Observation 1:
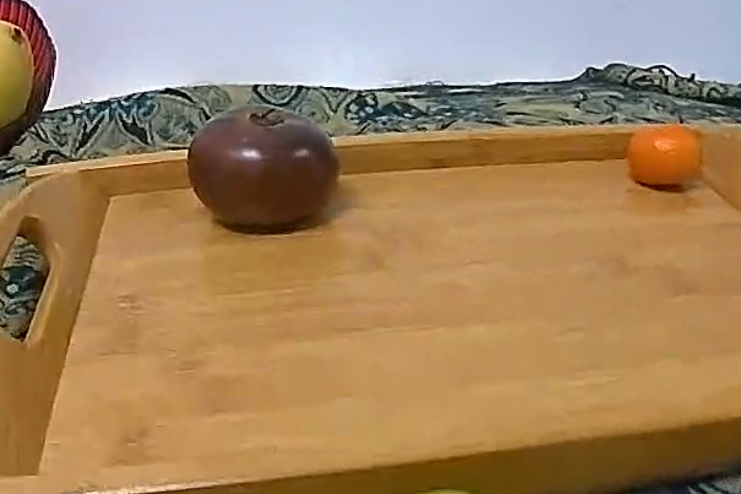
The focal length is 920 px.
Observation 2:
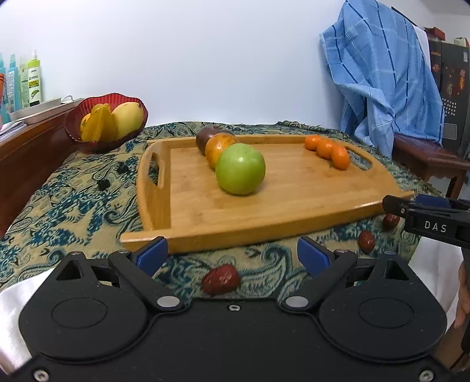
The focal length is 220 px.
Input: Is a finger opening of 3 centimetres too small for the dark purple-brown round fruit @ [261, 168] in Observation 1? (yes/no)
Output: yes
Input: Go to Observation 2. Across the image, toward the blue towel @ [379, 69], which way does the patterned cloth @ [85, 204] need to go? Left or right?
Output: right
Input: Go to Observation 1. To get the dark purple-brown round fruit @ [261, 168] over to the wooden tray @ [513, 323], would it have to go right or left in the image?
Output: right
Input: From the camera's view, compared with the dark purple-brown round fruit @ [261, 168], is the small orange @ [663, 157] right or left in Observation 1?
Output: right
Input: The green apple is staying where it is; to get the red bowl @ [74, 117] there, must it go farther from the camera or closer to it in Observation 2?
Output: closer
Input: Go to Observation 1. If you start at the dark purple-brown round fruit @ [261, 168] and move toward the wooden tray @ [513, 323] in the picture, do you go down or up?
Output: down
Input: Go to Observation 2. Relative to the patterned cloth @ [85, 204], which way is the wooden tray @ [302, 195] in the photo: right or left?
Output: right
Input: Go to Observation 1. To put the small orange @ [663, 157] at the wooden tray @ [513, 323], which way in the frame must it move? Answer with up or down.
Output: down
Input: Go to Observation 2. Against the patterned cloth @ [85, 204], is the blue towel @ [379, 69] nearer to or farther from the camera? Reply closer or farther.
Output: farther
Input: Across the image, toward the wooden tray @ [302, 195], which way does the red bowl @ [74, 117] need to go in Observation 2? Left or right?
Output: right
